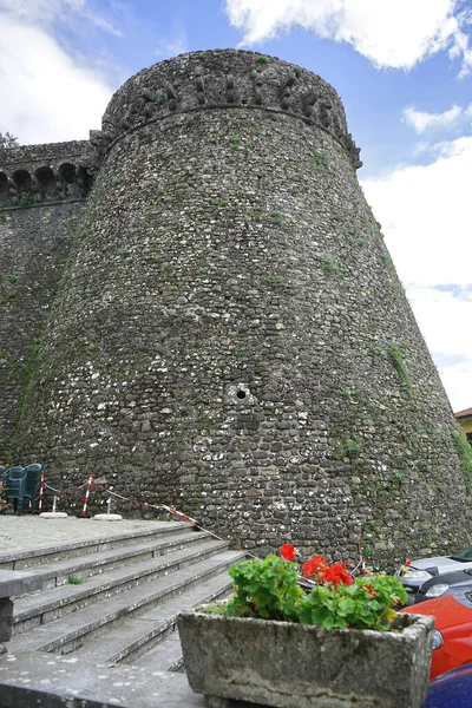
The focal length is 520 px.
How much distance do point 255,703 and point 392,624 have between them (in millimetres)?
810

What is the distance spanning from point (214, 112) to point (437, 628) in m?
13.7

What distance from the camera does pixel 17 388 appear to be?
14609 millimetres

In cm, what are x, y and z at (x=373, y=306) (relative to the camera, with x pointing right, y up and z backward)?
(343, 119, -1293)

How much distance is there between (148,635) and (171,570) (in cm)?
255

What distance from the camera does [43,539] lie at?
20.3 ft

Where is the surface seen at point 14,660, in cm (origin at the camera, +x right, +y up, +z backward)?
(-133, -184, -310)

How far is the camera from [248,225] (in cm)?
1264

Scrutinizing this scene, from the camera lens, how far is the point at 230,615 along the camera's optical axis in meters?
2.78

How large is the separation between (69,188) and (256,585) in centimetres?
1821

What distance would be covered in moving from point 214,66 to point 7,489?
12.3 metres

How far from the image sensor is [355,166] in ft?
54.6

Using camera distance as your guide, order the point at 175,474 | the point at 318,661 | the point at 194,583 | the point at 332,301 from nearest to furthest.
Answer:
the point at 318,661, the point at 194,583, the point at 175,474, the point at 332,301

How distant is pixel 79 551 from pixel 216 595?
5.51 ft

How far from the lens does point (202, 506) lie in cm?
984

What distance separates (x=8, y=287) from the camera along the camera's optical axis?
16.7 m

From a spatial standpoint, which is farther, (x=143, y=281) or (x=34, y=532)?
(x=143, y=281)

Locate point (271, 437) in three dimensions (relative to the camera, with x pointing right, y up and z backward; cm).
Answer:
(72, -166, -1034)

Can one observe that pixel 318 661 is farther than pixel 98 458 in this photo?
No

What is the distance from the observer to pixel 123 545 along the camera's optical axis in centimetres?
696

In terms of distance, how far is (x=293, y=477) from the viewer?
10023mm

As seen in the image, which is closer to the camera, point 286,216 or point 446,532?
point 446,532

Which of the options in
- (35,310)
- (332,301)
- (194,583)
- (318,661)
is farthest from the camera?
(35,310)
